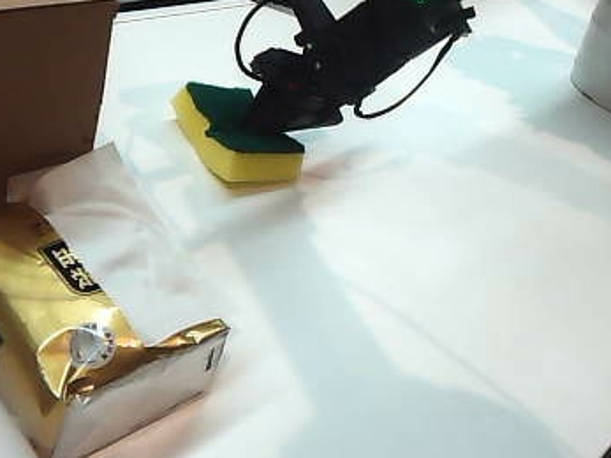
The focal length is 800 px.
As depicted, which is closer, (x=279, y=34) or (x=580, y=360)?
(x=580, y=360)

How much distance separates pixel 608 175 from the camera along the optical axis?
0.823 meters

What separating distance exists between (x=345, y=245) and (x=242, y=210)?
8.2 centimetres

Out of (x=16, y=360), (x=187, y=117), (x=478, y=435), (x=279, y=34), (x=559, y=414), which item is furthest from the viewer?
(x=279, y=34)

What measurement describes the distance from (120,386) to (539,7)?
3.165 feet

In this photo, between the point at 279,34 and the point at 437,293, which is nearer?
the point at 437,293

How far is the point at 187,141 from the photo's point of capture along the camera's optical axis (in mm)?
637

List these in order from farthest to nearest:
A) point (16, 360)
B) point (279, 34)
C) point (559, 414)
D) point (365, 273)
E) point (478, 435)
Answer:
point (279, 34), point (365, 273), point (559, 414), point (478, 435), point (16, 360)

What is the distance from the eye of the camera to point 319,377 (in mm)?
496

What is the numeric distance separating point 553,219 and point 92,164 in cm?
43.4

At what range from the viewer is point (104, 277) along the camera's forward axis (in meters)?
0.416

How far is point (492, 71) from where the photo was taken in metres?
0.928

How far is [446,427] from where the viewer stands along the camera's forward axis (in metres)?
0.498

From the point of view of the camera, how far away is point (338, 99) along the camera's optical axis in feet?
2.003

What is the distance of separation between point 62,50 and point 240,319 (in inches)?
7.88

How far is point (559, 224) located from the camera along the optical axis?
0.720 m

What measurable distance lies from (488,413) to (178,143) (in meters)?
0.307

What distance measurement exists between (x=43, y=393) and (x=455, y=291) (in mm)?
325

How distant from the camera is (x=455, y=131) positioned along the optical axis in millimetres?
790

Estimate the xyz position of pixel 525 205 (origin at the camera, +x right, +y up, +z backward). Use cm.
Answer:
(20.0, 2.2, -72.6)

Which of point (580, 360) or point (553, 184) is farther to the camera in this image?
point (553, 184)

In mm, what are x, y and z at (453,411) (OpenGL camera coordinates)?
(93, -115, -510)

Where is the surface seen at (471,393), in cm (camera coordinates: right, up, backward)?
(10.8, -10.7, -52.8)
